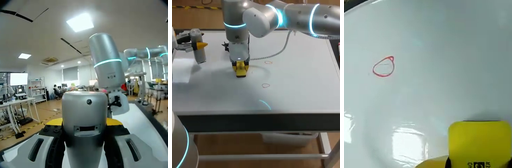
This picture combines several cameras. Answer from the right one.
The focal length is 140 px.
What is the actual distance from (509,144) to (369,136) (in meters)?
0.159

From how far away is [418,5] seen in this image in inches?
7.28

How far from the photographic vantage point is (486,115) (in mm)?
118

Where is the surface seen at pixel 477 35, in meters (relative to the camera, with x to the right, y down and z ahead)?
(0.050, -0.053, 0.140)

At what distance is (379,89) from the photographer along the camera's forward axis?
0.170m

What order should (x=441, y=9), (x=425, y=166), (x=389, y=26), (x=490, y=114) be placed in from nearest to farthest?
(x=425, y=166)
(x=490, y=114)
(x=441, y=9)
(x=389, y=26)

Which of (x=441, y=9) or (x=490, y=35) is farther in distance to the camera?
(x=441, y=9)

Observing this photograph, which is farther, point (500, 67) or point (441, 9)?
point (441, 9)

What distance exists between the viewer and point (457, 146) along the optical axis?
3.62 inches

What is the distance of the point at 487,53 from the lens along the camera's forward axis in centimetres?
13.2

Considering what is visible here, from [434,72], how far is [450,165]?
91 millimetres

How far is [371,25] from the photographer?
8.42 inches

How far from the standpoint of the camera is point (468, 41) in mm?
143

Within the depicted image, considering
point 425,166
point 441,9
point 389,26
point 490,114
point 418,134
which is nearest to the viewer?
point 425,166

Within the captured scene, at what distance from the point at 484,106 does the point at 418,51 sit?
9.6 cm

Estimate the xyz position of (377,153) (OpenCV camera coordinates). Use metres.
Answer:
(-0.070, 0.080, 0.155)

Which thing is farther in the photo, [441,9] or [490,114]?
[441,9]

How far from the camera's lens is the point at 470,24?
0.147m

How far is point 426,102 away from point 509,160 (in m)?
0.095

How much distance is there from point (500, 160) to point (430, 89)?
0.094 meters

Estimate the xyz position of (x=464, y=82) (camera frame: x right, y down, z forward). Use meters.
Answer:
(0.035, -0.002, 0.134)

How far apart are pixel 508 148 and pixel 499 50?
0.097 meters

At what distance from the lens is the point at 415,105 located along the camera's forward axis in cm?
14.7
